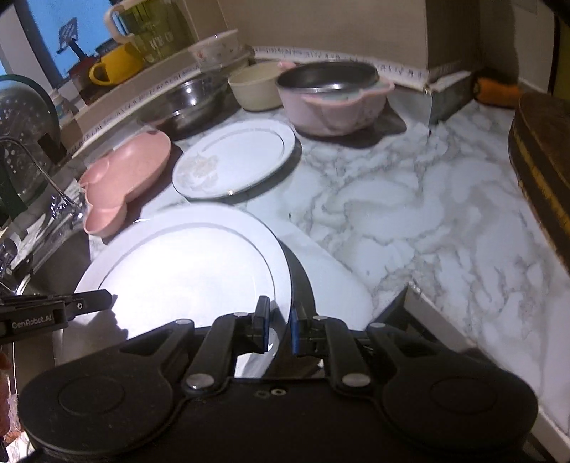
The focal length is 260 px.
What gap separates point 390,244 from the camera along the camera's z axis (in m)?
0.200

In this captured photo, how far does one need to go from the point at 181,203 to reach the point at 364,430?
11.76 inches

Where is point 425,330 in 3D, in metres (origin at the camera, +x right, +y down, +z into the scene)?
(0.106, 0.064, 0.165)

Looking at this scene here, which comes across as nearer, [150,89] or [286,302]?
[286,302]

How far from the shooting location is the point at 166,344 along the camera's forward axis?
0.230 feet

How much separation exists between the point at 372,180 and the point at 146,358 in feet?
0.798

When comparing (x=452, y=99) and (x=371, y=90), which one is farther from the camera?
(x=452, y=99)

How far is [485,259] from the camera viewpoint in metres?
0.169

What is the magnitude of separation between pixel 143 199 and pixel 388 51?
0.381 metres

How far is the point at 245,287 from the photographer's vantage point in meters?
0.173

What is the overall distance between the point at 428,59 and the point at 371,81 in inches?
3.38

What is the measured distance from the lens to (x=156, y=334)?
7.6 cm

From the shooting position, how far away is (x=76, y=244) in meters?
0.403

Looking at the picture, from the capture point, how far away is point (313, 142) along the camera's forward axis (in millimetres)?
305

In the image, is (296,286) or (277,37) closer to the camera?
(296,286)

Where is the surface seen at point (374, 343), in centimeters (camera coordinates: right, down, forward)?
(3.0, 3.2, 7.6)

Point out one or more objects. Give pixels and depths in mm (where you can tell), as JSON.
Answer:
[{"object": "marble counter", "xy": [409, 199], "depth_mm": 222}, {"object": "round wooden board", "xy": [545, 160]}, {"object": "jug", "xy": [156, 26]}, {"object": "yellow mug", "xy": [110, 66], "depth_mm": 383}]

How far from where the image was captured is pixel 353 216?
226 millimetres
